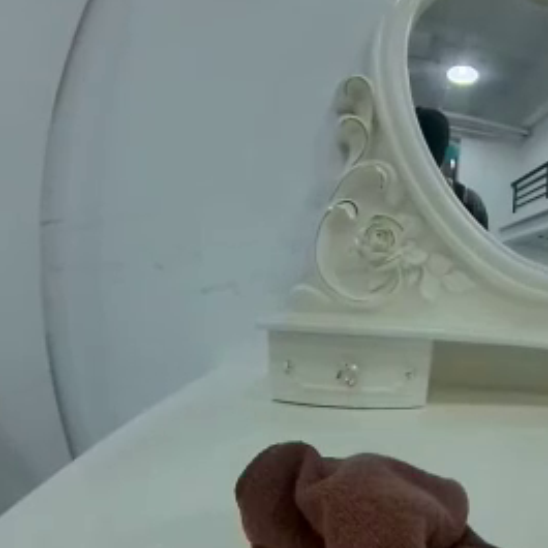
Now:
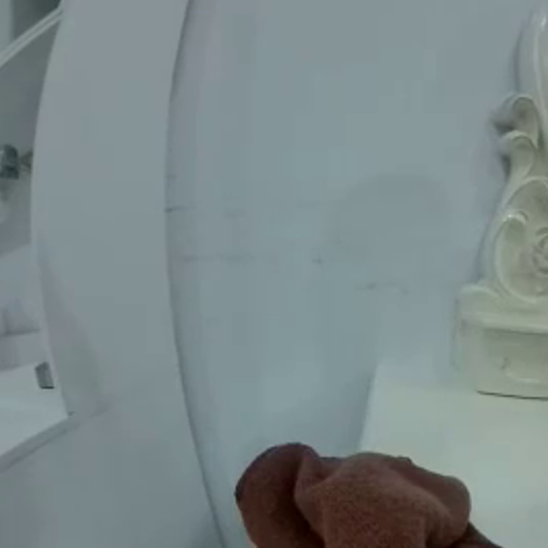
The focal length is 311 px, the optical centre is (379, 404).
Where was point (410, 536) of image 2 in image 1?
on the gripper
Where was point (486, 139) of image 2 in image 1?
[328, 128]
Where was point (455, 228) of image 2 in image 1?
[288, 225]
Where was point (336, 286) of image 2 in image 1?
[174, 291]
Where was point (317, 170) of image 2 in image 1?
[160, 178]
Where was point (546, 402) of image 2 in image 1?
[343, 411]
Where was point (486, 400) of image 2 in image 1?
[272, 408]
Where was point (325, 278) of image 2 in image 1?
[165, 283]
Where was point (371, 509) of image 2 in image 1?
on the gripper
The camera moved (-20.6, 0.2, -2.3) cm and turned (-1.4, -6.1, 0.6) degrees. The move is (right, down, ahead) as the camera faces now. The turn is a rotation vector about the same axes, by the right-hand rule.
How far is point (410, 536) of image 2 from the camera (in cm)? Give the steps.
In image 1: it moves with the camera, so can't triangulate
Depth ~ 9.8 cm
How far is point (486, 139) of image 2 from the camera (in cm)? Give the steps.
In image 1: (328, 128)
Lens distortion: too large to triangulate
Depth ~ 37.8 cm
